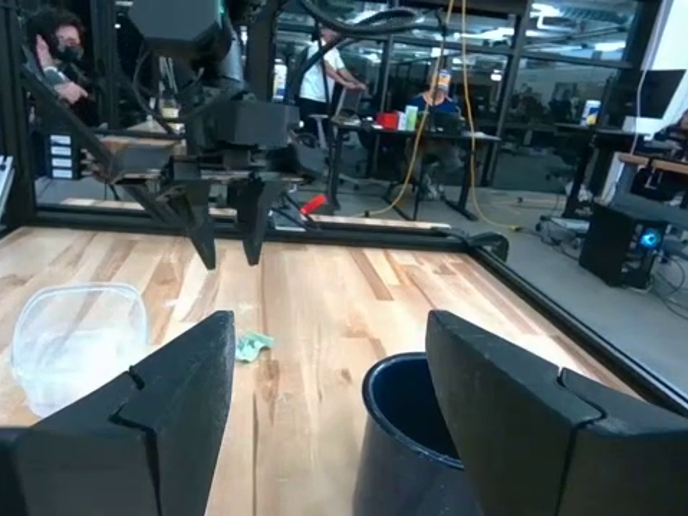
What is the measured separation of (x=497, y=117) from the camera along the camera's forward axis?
4.392 metres

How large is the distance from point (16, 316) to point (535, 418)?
50.0cm

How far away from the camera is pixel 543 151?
14.900 feet

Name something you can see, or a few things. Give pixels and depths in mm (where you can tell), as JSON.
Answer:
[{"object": "table", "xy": [229, 246], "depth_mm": 691}, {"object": "black mug", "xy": [417, 417]}]

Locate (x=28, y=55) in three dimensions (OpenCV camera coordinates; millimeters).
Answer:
(-431, -277, 589)

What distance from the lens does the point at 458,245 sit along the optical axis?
0.811 meters

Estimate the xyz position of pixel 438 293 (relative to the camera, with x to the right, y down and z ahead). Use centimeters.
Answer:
(12.2, 4.7, 63.0)

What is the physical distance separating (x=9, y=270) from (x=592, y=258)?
362.0 centimetres

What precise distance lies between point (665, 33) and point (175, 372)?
17.035 ft

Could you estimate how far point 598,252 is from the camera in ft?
11.141

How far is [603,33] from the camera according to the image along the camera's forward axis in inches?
171.76

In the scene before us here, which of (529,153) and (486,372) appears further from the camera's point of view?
(529,153)

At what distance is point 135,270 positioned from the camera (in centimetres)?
56.9

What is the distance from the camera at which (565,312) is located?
58.2 centimetres

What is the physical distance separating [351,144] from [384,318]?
12.437ft

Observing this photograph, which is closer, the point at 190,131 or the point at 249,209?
the point at 190,131

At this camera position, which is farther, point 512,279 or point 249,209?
point 512,279

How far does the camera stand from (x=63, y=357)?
14.78 inches
